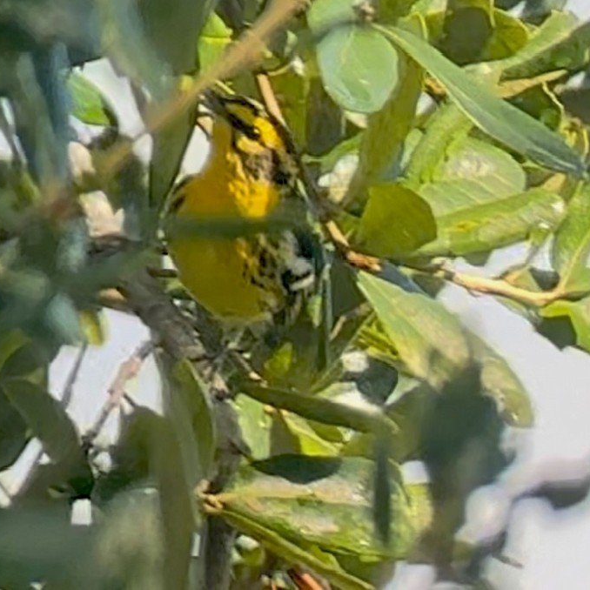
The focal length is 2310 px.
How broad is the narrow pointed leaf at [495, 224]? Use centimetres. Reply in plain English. The span of the narrow pointed leaf at [495, 224] from edge to edge is 1.7 centimeters.
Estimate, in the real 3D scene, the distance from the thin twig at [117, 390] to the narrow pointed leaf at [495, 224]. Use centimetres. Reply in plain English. The Euclidean distance from the thin twig at [117, 390] to the narrow pointed leaf at [495, 224] measures 16.3 centimeters.
